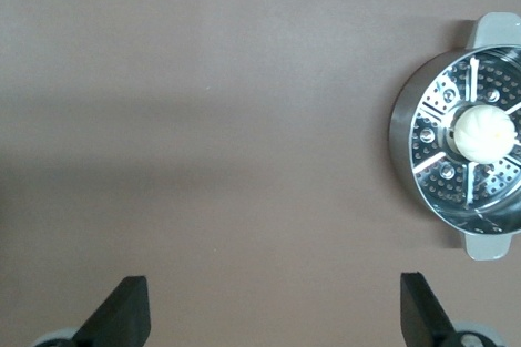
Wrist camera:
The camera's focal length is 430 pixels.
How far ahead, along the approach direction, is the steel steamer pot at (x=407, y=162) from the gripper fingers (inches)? 13.8
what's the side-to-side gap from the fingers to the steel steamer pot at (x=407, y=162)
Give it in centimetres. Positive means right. +13.8
